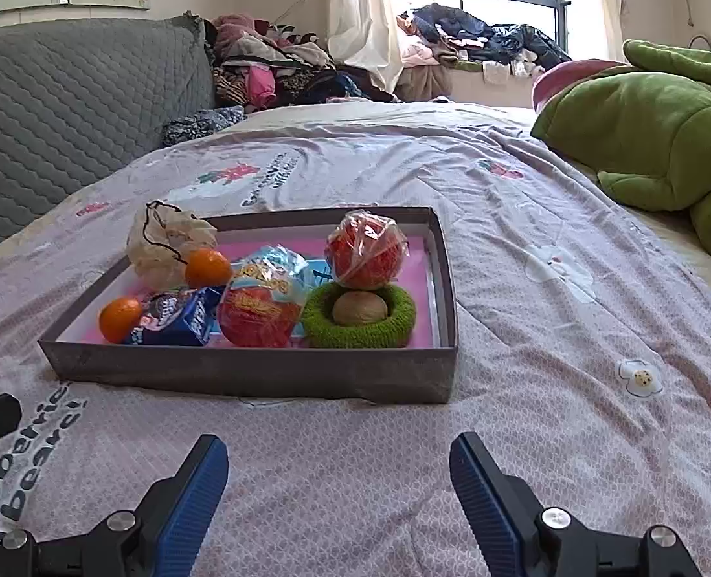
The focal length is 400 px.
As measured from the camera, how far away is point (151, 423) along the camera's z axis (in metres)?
0.200

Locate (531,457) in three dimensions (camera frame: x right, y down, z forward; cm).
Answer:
(8.7, 8.0, 16.8)

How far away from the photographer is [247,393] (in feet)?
0.734

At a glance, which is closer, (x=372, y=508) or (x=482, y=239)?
(x=372, y=508)

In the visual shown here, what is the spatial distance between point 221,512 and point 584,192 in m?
0.525

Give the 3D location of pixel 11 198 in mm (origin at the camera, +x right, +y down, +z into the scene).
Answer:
(-783, -242, 646)

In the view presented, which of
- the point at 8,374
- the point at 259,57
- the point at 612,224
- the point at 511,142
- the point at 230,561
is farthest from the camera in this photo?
the point at 259,57

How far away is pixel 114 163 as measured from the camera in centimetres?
101.9

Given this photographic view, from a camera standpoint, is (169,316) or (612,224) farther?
(612,224)

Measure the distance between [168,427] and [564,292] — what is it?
0.947 feet

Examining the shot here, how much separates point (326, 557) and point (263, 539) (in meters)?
0.028

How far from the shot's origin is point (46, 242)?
500 millimetres

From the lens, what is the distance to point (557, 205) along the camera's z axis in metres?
0.467

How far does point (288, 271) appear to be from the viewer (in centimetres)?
24.8

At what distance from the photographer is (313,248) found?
1.264 ft

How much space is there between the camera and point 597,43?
80.21 inches

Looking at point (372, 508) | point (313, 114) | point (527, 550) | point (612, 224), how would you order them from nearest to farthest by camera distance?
point (527, 550) < point (372, 508) < point (612, 224) < point (313, 114)

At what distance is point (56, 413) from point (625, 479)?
350 millimetres

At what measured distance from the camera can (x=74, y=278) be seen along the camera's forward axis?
36.3 cm

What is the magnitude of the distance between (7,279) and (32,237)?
18.8 centimetres

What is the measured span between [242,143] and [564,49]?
324.9 centimetres

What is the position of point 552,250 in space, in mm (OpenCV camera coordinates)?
(194, -42, 359)

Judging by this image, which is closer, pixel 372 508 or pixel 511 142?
pixel 372 508
